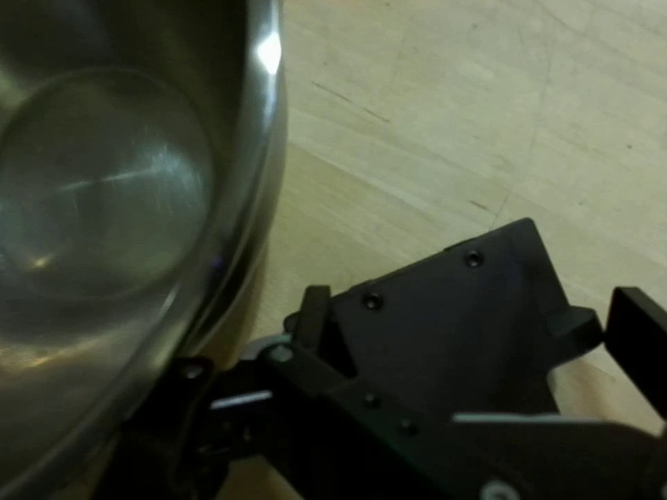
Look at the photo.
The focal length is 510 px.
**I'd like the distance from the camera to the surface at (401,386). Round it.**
15 centimetres.

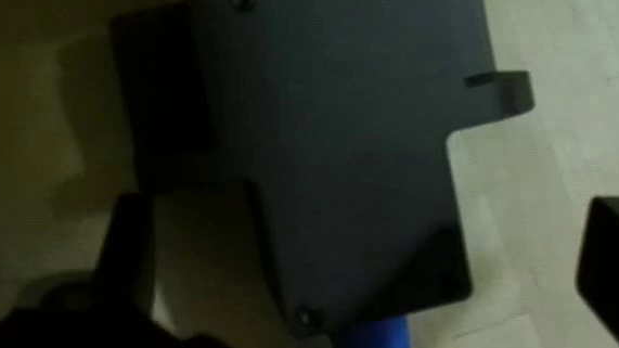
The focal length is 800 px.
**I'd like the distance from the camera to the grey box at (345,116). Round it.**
19 centimetres.

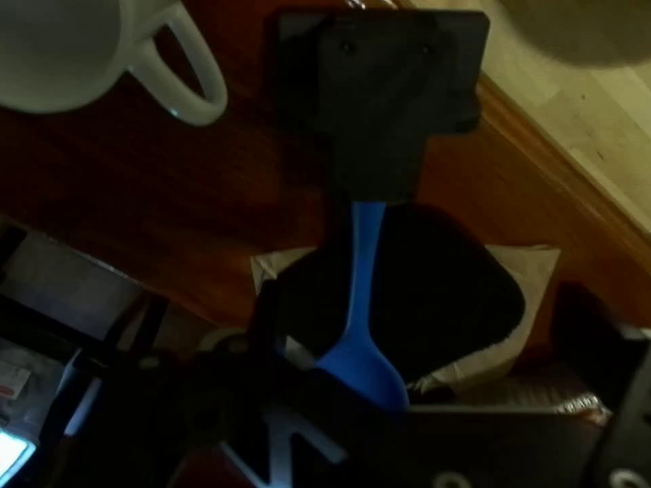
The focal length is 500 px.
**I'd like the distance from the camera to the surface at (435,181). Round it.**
30 centimetres.

